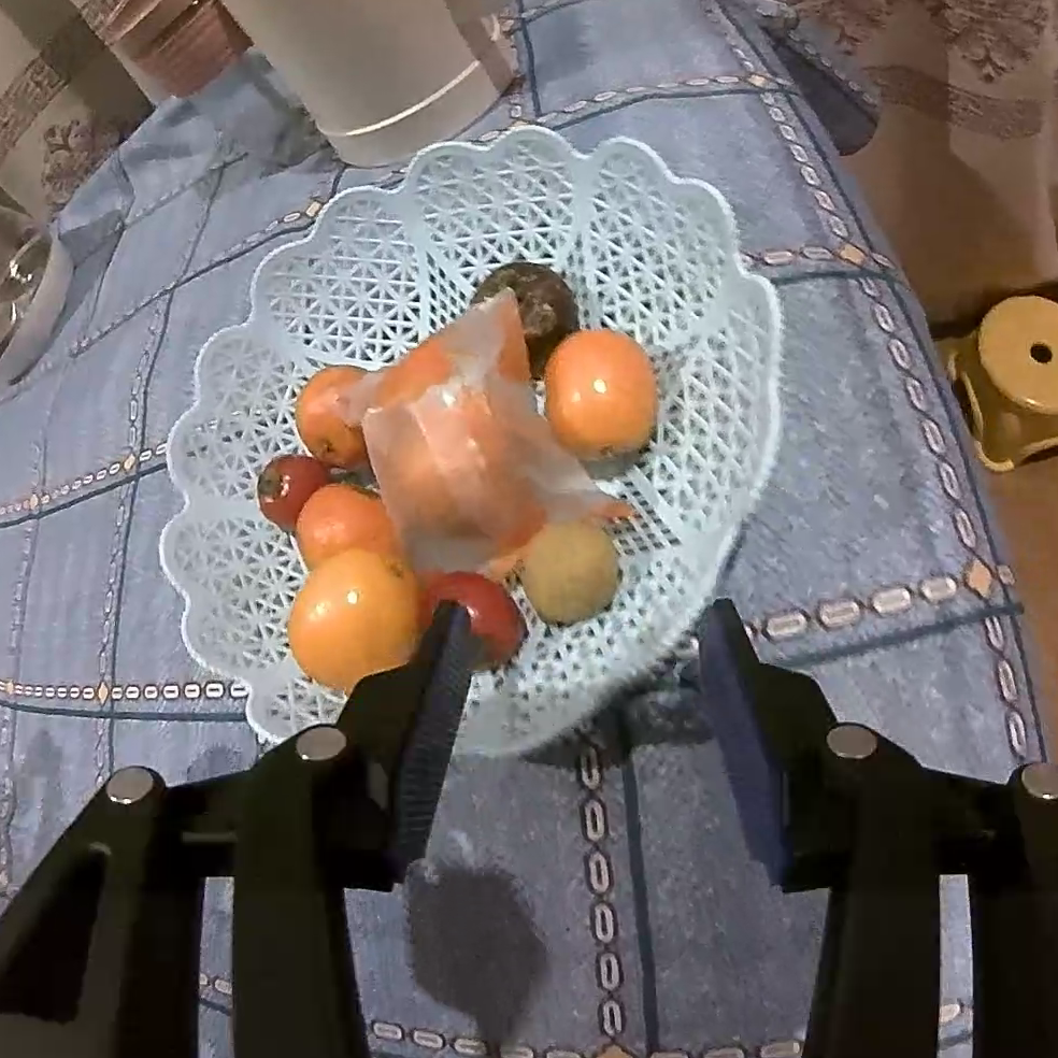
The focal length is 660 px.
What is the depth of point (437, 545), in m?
0.193
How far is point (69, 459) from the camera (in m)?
0.337
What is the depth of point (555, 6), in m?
0.355
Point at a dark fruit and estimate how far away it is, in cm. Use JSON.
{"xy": [285, 483], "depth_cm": 21.4}
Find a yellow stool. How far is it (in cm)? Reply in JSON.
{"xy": [1026, 376], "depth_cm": 73.2}
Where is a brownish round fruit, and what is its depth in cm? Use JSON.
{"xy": [332, 440], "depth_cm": 22.0}
